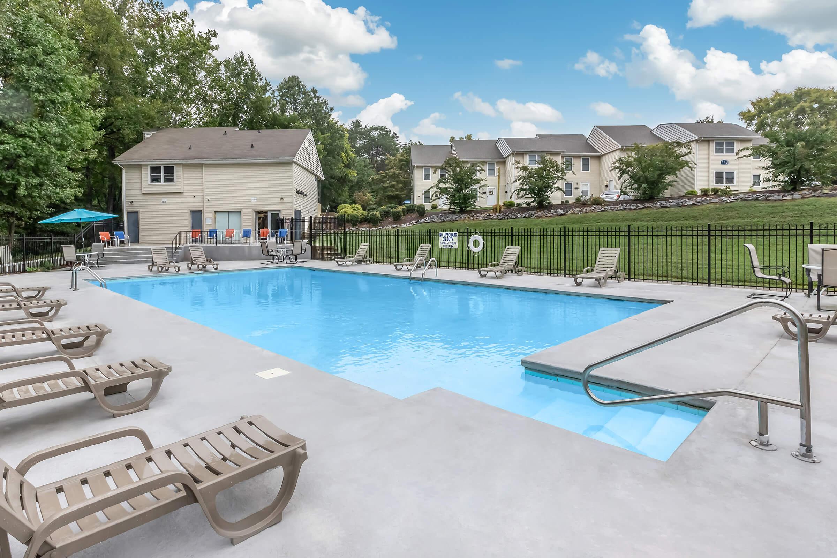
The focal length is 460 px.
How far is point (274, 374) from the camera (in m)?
4.930
